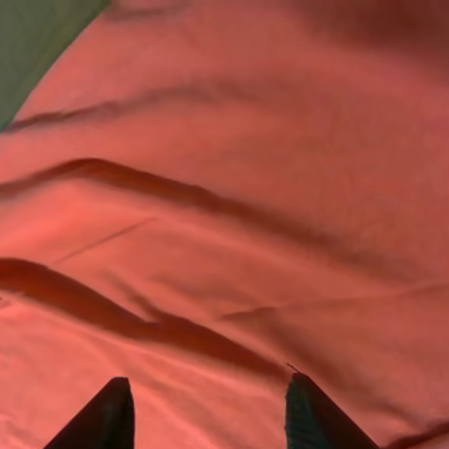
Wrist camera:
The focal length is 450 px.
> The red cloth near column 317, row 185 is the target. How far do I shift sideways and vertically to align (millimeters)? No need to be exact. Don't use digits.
right: fifty-one millimetres and up: nine millimetres
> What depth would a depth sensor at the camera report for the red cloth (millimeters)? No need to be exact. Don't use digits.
two hundred twelve millimetres
